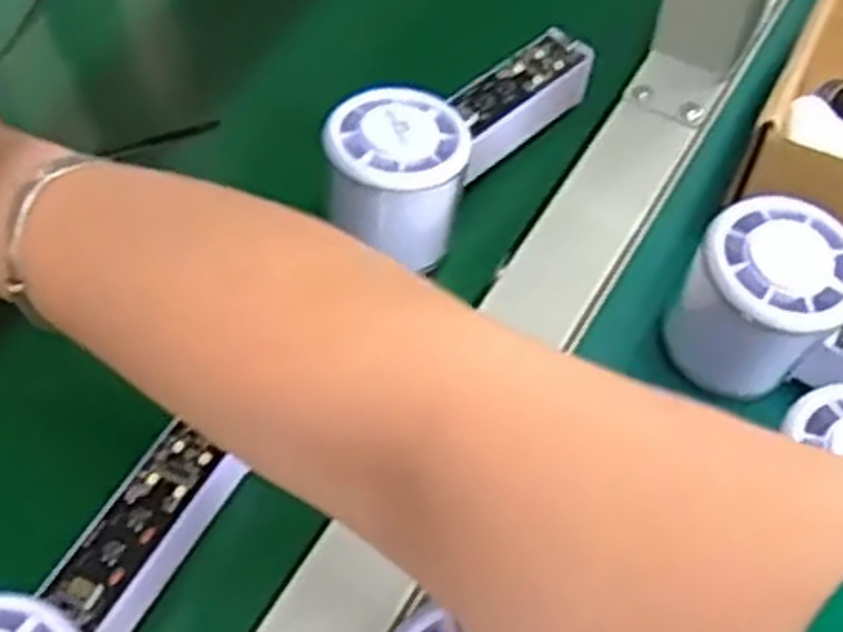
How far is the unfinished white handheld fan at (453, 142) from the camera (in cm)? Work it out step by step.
Opposite edges: (556, 28), (366, 244)
Real span ≈ 12.5 cm
Apparent span = √((556 - 366)² + (244 - 28)²) = 288 px
Focal length ≈ 1060 px
Distance from the camera = focal length × real span / apparent span = 1060 × 12.5 / 288 = 46.0 cm
